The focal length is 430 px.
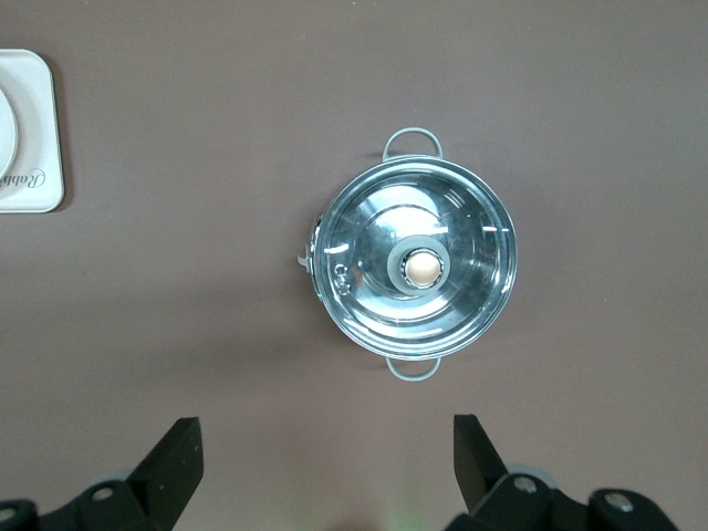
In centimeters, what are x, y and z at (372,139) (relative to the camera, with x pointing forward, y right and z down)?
(60.9, 2.2, -18.1)

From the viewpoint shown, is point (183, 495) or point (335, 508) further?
point (335, 508)

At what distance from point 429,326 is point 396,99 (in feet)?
1.054

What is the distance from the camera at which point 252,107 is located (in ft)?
1.973

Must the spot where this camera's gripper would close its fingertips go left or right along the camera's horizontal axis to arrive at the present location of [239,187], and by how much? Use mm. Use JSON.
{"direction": "left", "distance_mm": 158}

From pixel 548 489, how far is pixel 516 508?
13 mm

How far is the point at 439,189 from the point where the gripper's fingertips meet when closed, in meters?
0.462

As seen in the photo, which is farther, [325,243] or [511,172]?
[511,172]

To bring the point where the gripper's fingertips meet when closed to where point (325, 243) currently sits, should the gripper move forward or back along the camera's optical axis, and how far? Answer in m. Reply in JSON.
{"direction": "forward", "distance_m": 0.403}

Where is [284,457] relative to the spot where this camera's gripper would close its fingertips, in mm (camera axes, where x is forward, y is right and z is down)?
(509, -103, 241)

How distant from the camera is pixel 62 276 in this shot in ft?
2.069

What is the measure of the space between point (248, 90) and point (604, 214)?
54.6cm

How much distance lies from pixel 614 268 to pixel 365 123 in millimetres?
429

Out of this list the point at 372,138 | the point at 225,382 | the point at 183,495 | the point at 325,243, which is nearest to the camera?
the point at 183,495

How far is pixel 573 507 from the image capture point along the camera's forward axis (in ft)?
0.337

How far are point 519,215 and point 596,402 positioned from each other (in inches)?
12.71

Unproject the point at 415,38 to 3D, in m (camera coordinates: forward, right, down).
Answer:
(0.591, 0.081, -0.318)

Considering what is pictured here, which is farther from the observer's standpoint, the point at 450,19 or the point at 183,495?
the point at 450,19

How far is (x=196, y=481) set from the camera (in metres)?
0.143

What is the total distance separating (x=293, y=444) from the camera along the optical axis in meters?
0.670

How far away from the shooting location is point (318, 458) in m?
0.674

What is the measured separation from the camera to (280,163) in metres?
0.612

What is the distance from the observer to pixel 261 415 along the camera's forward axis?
0.664 metres

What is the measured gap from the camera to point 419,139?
0.611m

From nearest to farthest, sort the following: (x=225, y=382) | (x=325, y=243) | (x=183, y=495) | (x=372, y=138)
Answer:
(x=183, y=495) < (x=325, y=243) < (x=372, y=138) < (x=225, y=382)

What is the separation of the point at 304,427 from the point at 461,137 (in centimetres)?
49.7

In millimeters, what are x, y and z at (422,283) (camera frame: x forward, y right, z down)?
(469, 71, 18)
